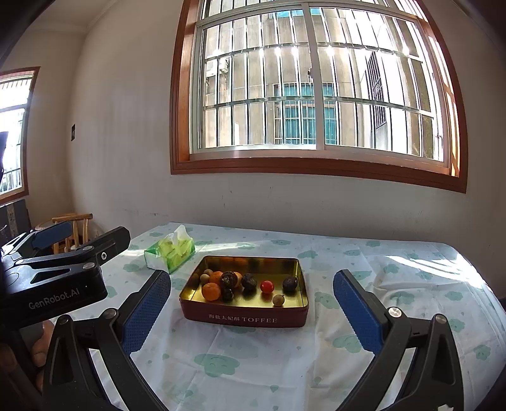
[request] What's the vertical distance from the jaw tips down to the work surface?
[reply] 0.211 m.
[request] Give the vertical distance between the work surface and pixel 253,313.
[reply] 0.038 m.
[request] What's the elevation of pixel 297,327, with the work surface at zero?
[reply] 0.000 m.
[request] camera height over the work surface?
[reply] 0.284 m.
